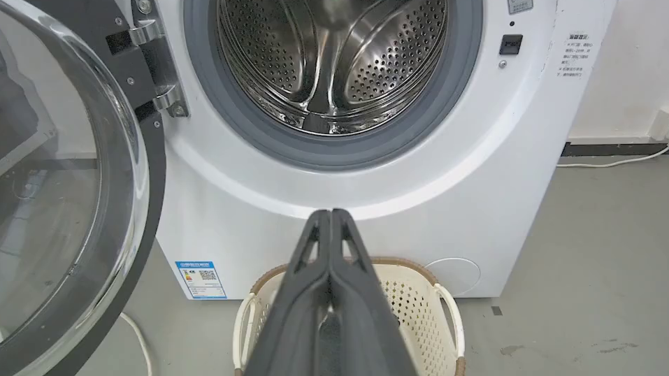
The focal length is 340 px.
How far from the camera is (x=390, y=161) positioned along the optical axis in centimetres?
48.6

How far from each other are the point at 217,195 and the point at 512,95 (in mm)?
423

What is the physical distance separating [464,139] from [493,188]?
0.087 metres

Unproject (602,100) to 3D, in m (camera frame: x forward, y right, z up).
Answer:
(0.951, 0.769, 0.251)

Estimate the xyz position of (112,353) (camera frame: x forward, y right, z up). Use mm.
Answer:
(614, -413, -308)

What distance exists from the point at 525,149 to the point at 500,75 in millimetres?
104

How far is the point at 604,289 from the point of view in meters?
0.666

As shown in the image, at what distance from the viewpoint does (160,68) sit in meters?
0.412

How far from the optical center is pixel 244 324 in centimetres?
50.6

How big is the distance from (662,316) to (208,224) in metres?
0.855

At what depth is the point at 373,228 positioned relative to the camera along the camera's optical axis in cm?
53.2

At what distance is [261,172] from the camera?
501mm

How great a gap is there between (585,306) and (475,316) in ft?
0.734

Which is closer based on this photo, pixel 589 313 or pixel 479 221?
pixel 479 221

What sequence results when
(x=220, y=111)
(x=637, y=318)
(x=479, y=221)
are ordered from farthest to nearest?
(x=637, y=318) → (x=479, y=221) → (x=220, y=111)

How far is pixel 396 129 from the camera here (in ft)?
1.516

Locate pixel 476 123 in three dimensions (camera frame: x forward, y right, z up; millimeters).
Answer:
(444, 185, 84)

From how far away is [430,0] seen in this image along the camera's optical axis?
672mm

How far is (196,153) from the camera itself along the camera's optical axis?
48.4 centimetres

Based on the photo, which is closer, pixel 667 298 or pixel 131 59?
pixel 131 59

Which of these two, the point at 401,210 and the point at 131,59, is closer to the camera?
the point at 131,59

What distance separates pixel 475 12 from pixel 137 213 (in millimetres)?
399

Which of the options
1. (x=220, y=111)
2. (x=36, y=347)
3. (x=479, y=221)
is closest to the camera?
(x=36, y=347)
